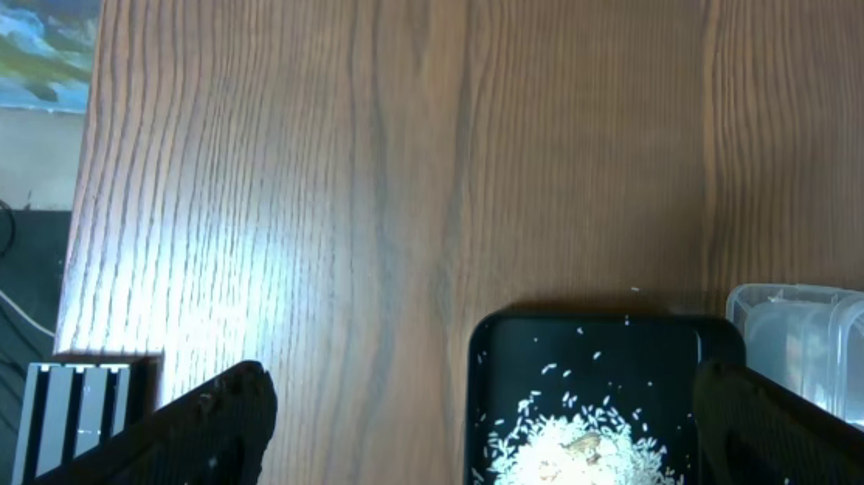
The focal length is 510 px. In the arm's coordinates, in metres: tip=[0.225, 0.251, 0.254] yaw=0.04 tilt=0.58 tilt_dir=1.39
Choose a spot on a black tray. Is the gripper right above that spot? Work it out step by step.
Black tray: pixel (653, 349)
Where the gripper would land: (425, 297)
Offset right in the image ≈ 0.168 m
Offset up in the image ≈ -0.038 m
Image right, in the arm's axes = (cos(yaw), sin(yaw)) = (cos(0.04), sin(0.04)) = (0.999, 0.040)
Image up, in the arm's axes = (-sin(yaw), cos(yaw)) = (-0.040, 0.999)
Move = offset right · image right + offset up · image up = 0.168 · (0.999, 0.040) + (-0.038) · (-0.040, 0.999) = (0.169, -0.031) m
Goal = tip + move = (0.225, 0.251) + (0.169, -0.031) = (0.394, 0.220) m
Distance to move = √(0.169² + (-0.031)²) = 0.172 m
Lined up (within 0.02 m)? 0.172 ≥ 0.02, so no
